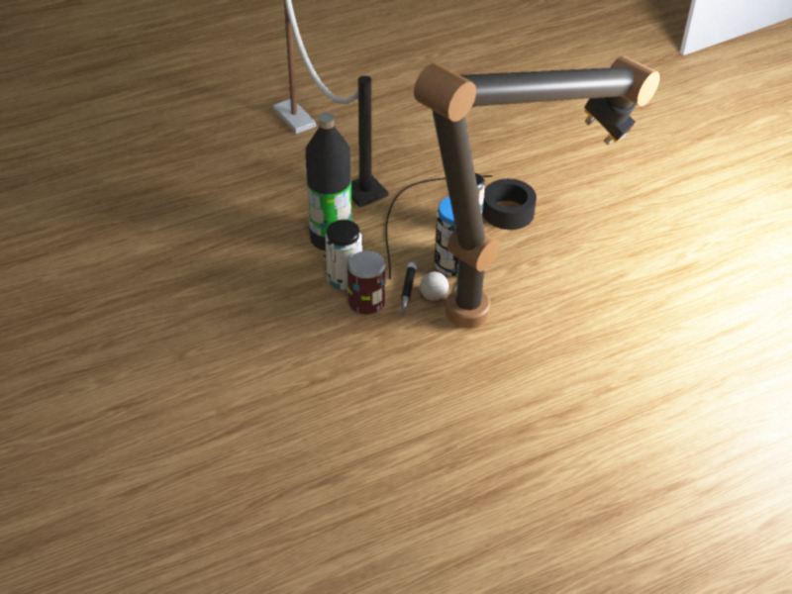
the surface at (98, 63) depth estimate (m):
2.79
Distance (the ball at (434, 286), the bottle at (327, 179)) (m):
0.30
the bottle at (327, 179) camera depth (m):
2.20
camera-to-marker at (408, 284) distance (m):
2.24
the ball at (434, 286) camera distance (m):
2.20
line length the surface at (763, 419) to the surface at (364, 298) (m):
0.77
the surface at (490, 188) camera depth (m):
2.41
